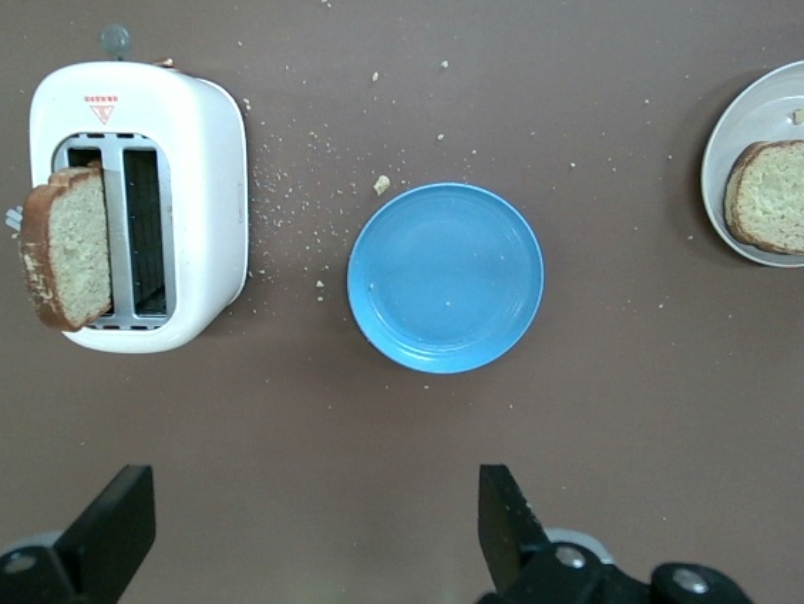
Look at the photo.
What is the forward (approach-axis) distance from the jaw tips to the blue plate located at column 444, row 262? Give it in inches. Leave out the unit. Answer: 16.1
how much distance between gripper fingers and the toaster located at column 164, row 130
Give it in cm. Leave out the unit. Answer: 30.8
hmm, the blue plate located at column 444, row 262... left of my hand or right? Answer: right
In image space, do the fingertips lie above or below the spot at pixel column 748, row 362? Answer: below
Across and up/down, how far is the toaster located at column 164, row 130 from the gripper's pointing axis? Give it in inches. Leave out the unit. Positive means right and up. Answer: -5.0, 5.5
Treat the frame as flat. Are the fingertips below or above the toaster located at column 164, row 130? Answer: below
